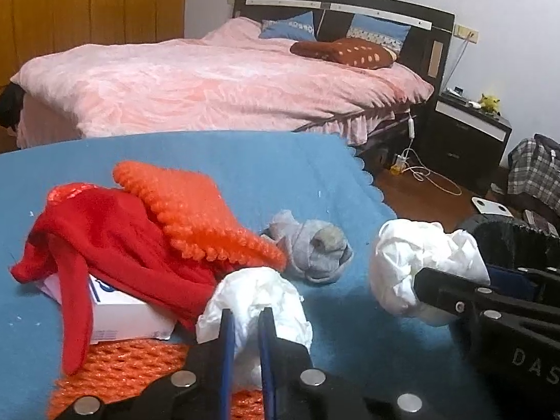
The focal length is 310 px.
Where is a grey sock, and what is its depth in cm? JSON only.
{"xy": [318, 251], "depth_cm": 21.9}
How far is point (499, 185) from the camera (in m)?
1.55
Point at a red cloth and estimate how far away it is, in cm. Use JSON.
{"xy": [102, 233], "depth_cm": 15.9}
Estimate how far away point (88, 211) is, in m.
0.17
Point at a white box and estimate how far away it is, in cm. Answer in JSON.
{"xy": [122, 316], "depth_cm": 15.0}
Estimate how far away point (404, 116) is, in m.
1.40
